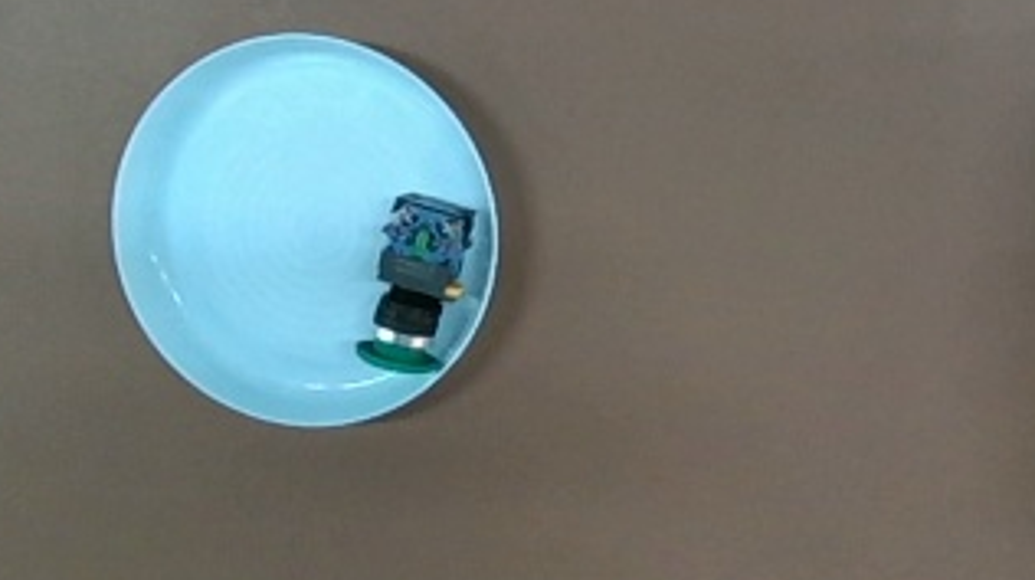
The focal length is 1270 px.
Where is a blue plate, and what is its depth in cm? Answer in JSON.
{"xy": [266, 168], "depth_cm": 60.6}
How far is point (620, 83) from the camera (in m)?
0.589
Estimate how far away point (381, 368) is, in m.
0.608
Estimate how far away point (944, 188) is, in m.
0.581
